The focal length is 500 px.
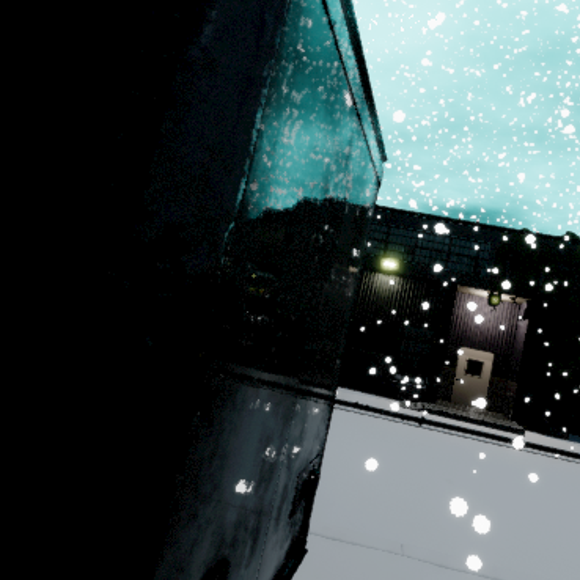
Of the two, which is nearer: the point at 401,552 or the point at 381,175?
the point at 381,175

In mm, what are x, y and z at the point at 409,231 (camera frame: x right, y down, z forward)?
(5252, -2561, 21276)

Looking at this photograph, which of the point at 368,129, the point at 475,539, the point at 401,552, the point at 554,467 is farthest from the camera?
the point at 554,467

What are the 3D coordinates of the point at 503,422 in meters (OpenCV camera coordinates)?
(8.20, 5.00, 18.56)

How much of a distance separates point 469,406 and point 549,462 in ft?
23.0

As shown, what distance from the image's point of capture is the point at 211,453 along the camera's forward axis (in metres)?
1.61

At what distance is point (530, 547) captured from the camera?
747 centimetres

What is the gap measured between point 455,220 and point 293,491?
766 inches

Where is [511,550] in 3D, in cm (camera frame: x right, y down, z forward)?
(328, 382, 722)

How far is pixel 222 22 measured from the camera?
1.32 metres

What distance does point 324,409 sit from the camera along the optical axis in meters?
3.34

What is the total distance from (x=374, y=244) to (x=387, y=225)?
0.99 meters

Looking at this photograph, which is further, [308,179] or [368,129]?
[368,129]

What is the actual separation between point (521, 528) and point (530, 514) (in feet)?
3.54

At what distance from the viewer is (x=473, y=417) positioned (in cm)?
1816

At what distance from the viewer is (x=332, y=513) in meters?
7.46

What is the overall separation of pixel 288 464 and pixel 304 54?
195cm

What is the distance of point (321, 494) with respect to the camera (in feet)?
26.9

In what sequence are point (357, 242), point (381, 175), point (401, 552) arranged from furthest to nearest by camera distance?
point (401, 552) → point (381, 175) → point (357, 242)

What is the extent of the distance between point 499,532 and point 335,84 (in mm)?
8172

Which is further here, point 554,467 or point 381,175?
point 554,467

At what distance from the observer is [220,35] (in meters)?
1.32

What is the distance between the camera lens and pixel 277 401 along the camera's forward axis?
7.26 ft
